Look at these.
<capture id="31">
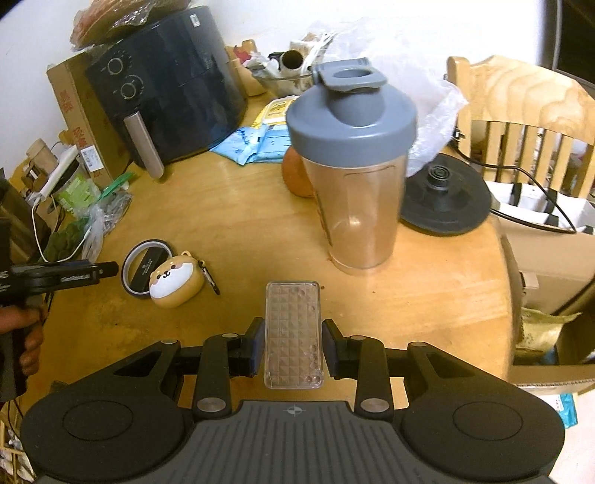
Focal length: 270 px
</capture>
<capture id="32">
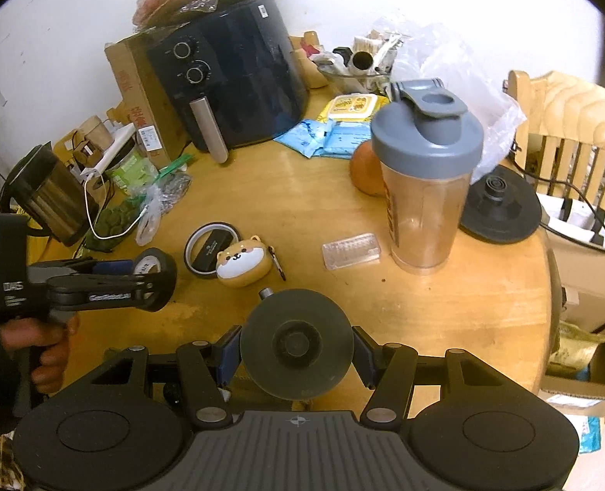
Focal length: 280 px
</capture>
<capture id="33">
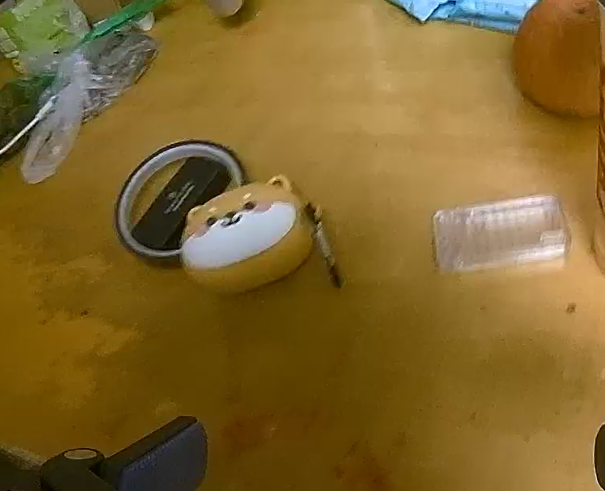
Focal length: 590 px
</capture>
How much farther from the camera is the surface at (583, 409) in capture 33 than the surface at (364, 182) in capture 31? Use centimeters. 5.5
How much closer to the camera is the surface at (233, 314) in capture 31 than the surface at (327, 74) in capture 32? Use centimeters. 19.6
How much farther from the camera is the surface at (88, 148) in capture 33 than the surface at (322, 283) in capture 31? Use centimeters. 17.4
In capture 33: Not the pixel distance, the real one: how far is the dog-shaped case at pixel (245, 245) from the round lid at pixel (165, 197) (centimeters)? 10.2
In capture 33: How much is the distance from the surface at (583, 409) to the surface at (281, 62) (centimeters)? 33.8
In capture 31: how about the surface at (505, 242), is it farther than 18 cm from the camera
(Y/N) Y.
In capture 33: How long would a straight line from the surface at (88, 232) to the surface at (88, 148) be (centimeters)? 9.8
